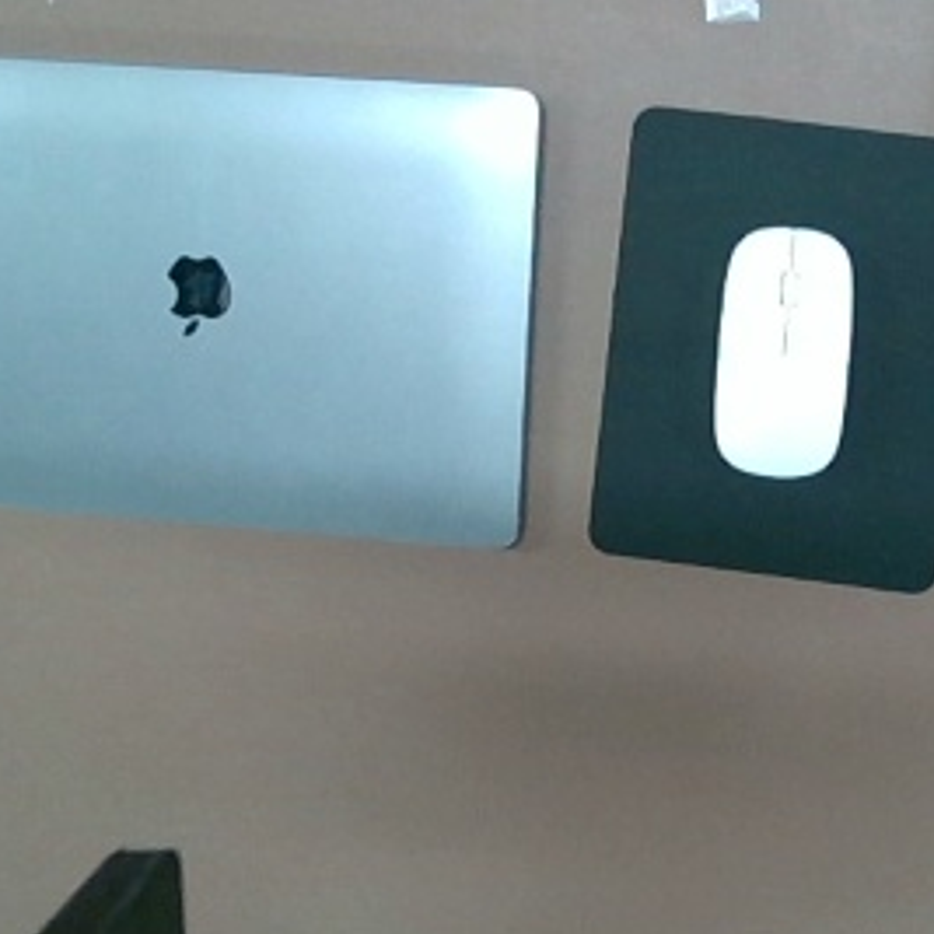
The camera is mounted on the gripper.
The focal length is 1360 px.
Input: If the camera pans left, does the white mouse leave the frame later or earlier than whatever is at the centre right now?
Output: earlier
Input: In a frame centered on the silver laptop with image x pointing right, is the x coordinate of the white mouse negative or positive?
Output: positive
